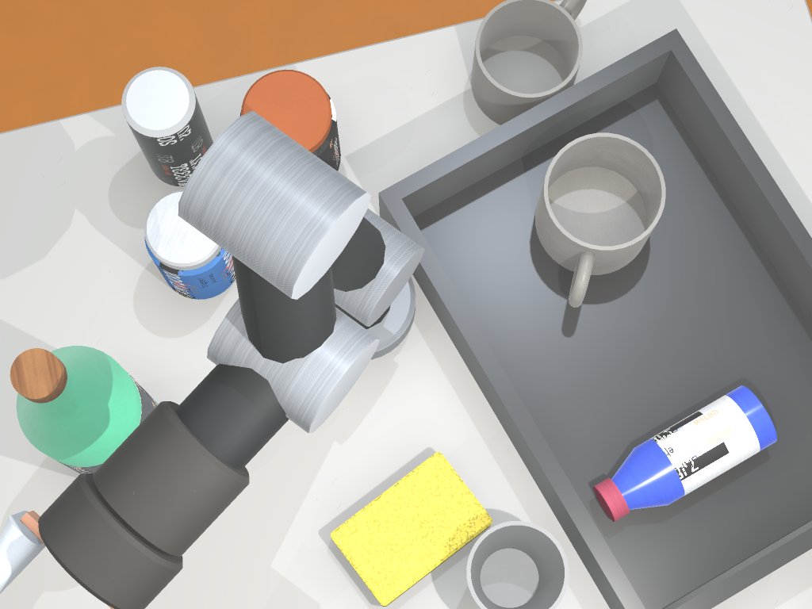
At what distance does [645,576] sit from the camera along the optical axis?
121.9cm

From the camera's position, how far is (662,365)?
4.109 feet

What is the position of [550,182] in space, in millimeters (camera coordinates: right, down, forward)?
(113, -95, 1265)

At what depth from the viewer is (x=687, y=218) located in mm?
1277

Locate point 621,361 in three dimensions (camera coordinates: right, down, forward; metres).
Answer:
(0.166, 0.044, 1.253)

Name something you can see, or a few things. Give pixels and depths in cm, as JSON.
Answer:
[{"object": "bottle", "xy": [688, 454], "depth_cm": 118.9}, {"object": "sponge", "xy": [411, 529], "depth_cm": 120.2}]

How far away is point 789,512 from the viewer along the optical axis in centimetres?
122.9

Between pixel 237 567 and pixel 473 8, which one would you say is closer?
pixel 237 567

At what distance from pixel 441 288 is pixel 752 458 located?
274mm

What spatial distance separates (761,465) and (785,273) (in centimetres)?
14.9

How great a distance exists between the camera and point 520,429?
1.169 m

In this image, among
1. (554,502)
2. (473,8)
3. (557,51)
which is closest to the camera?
(554,502)

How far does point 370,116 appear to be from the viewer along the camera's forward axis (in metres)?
1.297

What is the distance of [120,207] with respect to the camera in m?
1.281

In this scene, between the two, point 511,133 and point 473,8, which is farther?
point 473,8

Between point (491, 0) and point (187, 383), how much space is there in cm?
101.0

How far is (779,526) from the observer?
1227 millimetres

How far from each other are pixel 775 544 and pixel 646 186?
0.285m
